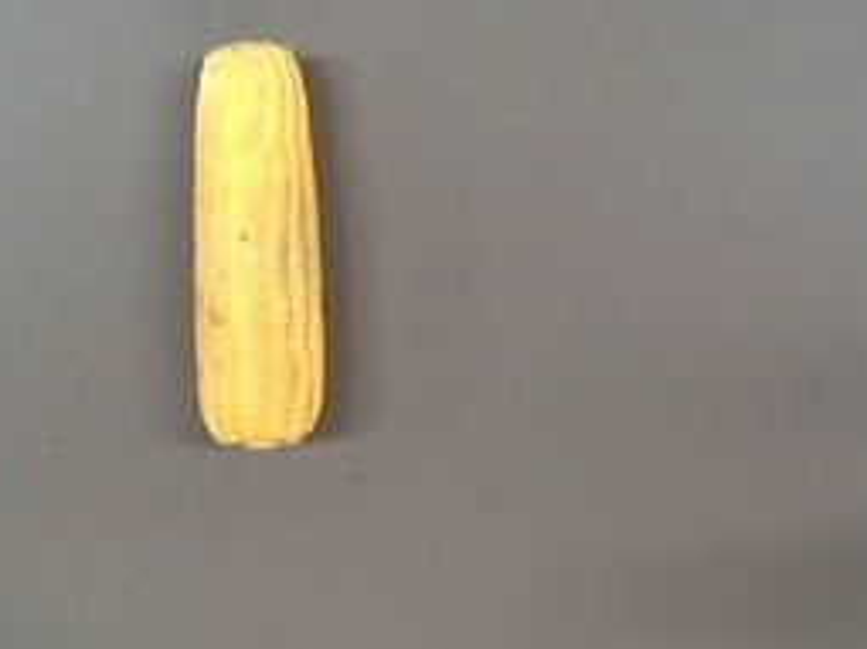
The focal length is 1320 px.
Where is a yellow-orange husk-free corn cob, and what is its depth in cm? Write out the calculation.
Pixel: (260, 280)
Edges: (258, 42), (258, 446)
Span in pixels = 446 - 42 = 404 px
Actual span ~ 15.4 cm
Depth = focal length * actual span / span in pixels = 1320 * 15.4 / 404 = 50.3 cm
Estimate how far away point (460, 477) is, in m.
0.569
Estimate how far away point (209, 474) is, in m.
0.564
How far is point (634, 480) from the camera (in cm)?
57.2
